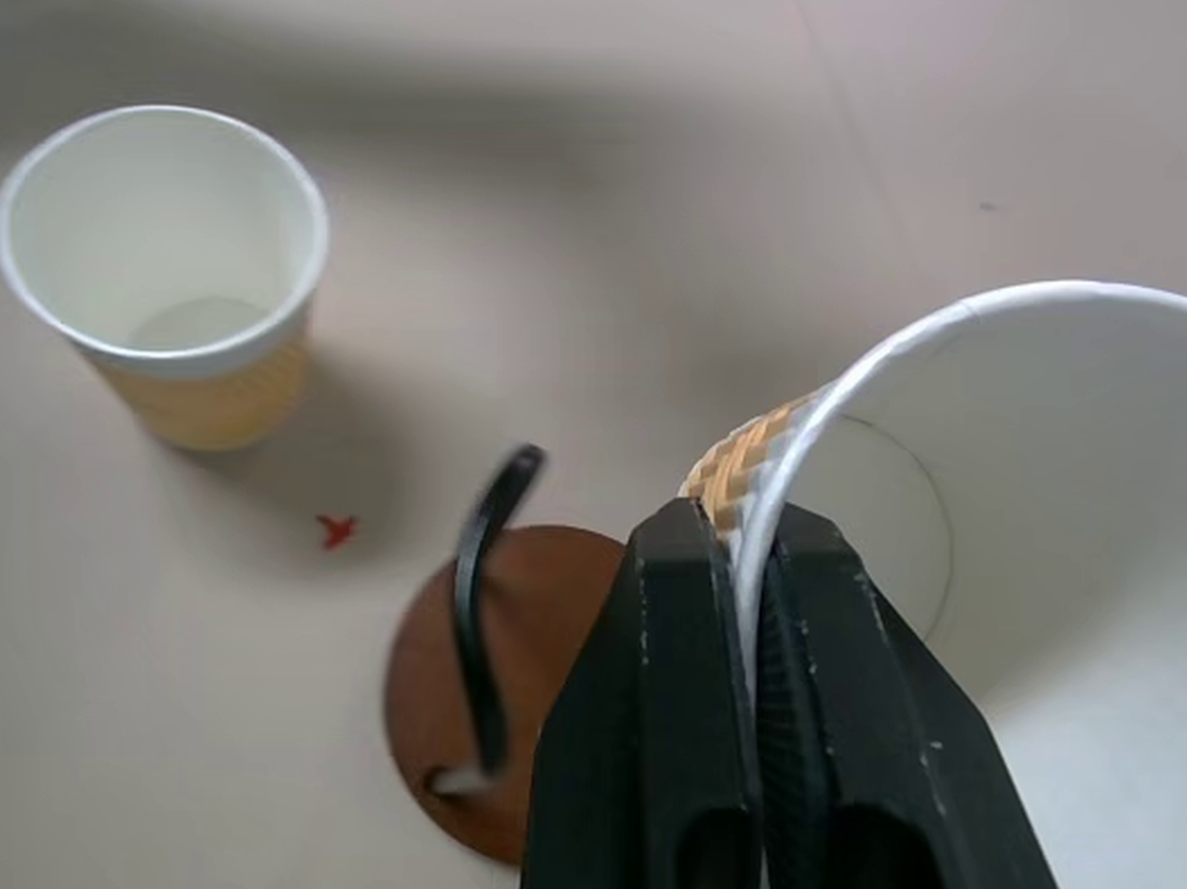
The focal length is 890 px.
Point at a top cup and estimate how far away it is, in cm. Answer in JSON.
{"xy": [158, 230], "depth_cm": 26.2}
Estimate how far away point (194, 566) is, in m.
0.273
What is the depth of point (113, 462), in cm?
27.8
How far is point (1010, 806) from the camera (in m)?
0.061
